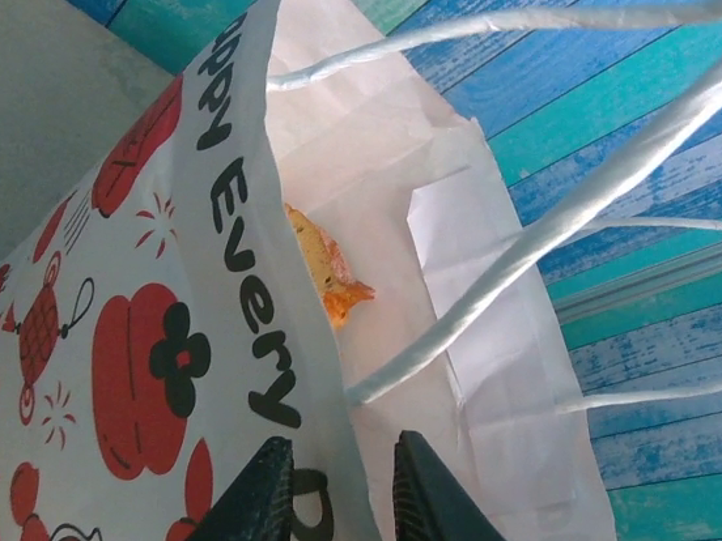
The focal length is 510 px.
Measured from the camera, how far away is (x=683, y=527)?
0.731 m

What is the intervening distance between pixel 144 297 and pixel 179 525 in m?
0.063

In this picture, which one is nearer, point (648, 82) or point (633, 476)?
point (648, 82)

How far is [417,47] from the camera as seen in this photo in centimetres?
51.1

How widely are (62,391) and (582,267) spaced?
0.852m

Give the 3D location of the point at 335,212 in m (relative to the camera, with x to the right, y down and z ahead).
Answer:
(-0.014, -0.030, 0.267)

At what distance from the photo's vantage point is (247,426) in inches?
4.42

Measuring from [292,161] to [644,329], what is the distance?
2.736 ft

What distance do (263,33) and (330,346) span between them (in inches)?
3.16

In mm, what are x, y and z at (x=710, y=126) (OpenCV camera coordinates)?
(419, -173, 627)

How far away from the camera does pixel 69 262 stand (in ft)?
0.589

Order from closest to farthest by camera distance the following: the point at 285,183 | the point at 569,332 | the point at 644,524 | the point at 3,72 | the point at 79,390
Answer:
the point at 79,390 < the point at 285,183 < the point at 3,72 < the point at 644,524 < the point at 569,332

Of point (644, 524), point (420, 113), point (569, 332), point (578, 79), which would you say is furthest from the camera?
point (569, 332)

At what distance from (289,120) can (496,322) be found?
4.90 inches

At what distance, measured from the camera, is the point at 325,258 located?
0.260m

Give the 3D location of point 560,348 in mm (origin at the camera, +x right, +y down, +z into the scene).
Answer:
(84, 33, 217)

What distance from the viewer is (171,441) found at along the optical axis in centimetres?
13.1

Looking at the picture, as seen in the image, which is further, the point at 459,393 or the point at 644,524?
the point at 644,524

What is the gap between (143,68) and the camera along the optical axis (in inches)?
18.07

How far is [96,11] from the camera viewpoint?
1.469 ft

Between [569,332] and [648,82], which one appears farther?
[569,332]

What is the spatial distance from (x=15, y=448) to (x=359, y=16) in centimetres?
19.9

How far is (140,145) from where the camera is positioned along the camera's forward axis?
0.158 m
